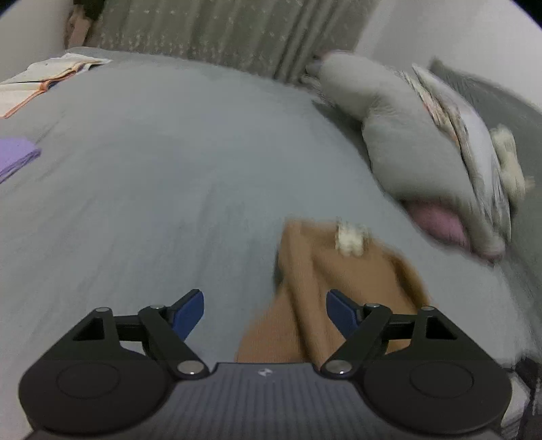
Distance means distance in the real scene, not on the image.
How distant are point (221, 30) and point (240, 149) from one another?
1874 mm

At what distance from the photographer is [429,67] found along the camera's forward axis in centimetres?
108.2

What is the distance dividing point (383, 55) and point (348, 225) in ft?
7.221

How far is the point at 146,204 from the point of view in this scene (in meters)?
0.287

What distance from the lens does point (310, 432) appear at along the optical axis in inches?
1.50

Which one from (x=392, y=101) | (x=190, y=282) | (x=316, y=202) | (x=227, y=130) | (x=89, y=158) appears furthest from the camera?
(x=392, y=101)

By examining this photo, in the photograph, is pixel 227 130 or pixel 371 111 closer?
pixel 227 130

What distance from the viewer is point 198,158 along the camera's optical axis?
38.9 centimetres

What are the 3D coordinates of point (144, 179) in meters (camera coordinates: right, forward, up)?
(-0.167, 0.316, 0.076)

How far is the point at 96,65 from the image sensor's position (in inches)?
24.56

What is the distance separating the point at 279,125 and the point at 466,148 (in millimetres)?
545

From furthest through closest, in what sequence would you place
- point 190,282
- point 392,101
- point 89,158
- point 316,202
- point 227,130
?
point 392,101 → point 227,130 → point 316,202 → point 89,158 → point 190,282

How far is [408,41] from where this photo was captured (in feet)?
4.387

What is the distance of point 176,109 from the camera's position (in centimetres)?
49.9

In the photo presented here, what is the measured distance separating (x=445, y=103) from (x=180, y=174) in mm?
810

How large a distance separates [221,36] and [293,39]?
0.608m

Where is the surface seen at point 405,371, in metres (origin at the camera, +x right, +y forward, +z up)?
(0.038, 0.052, -0.037)

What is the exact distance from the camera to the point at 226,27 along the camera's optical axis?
151.8cm

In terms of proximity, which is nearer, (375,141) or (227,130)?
(227,130)

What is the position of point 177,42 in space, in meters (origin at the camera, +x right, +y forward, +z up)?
(-0.734, 1.558, 1.597)

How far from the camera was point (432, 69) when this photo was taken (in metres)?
1.057

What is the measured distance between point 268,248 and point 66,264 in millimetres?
236

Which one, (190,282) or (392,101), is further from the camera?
(392,101)
